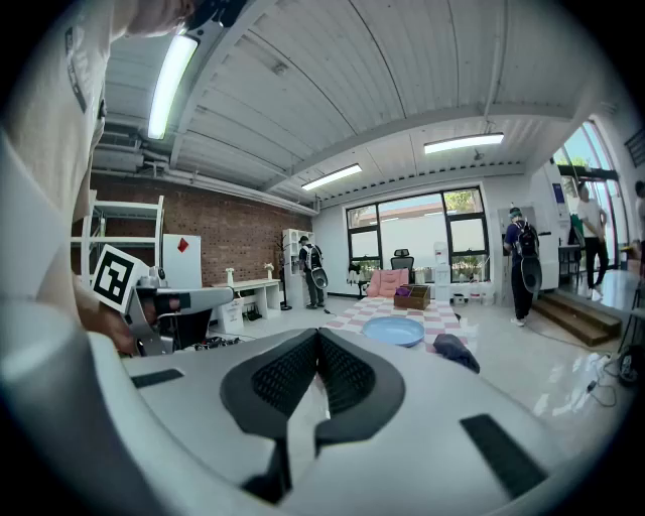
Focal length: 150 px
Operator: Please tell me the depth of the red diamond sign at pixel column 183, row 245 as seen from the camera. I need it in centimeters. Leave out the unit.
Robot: 165.3
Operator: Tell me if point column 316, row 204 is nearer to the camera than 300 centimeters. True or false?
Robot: False.
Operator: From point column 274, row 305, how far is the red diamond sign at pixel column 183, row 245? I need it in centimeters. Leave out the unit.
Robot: 203.7
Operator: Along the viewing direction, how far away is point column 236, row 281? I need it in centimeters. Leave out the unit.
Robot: 283.5
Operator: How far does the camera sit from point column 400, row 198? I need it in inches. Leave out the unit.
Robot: 140.7
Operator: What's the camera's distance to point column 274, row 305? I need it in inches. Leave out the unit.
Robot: 119.6
